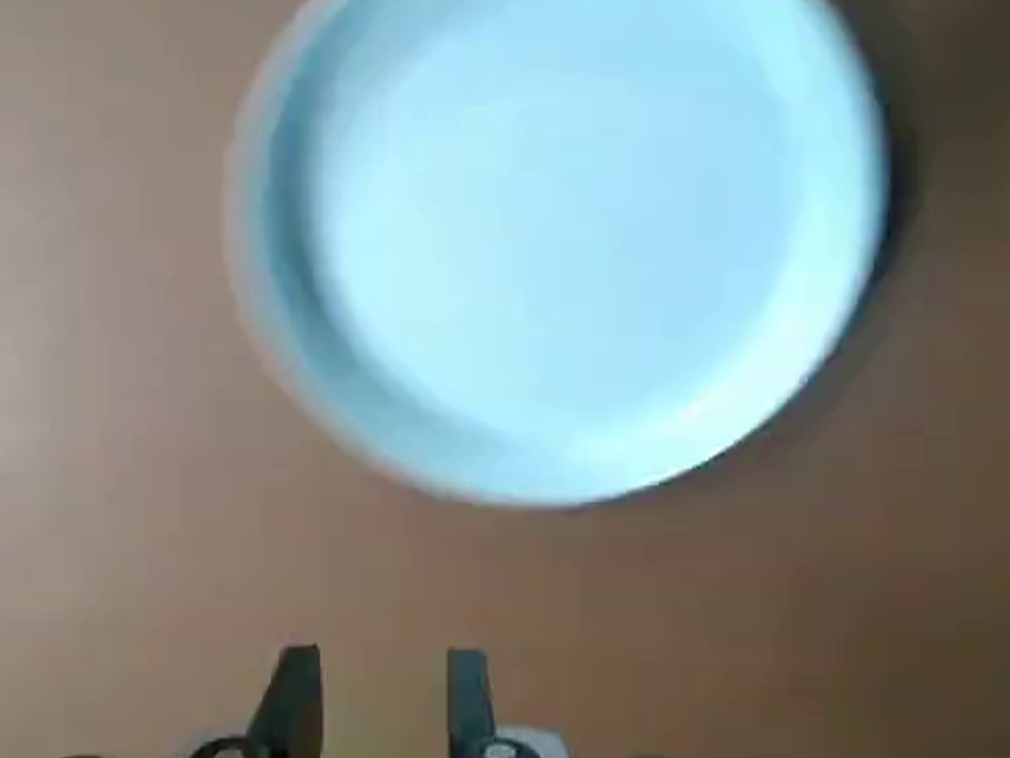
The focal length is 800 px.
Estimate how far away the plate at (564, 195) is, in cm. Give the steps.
Actual span: about 19.7 cm
Edges: (230, 206), (887, 206)
Span in pixels = 887 - 230 = 657 px
Depth = focal length * actual span / span in pixels = 800 * 19.7 / 657 = 24.0 cm
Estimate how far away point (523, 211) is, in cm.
24.3
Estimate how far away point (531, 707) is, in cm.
35.1
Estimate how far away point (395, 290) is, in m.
0.259
